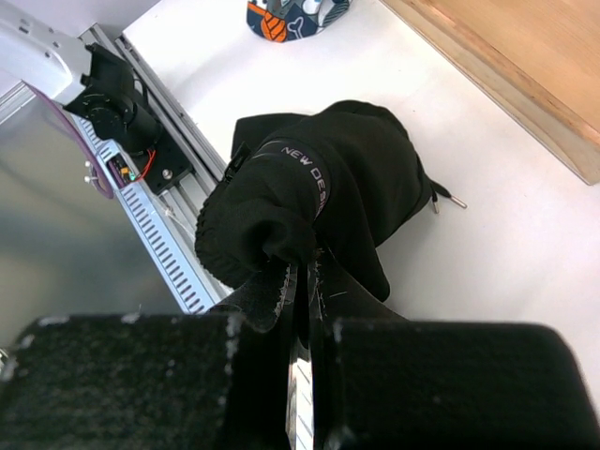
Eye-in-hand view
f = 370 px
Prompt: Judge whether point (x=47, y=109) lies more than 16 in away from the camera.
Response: Yes.

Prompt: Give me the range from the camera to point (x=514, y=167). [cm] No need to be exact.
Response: 45

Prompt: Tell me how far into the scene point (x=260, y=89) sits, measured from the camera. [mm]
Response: 594

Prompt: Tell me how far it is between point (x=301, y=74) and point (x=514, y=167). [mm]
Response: 343

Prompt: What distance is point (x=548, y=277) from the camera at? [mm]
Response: 395

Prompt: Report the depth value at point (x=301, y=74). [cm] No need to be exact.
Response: 59

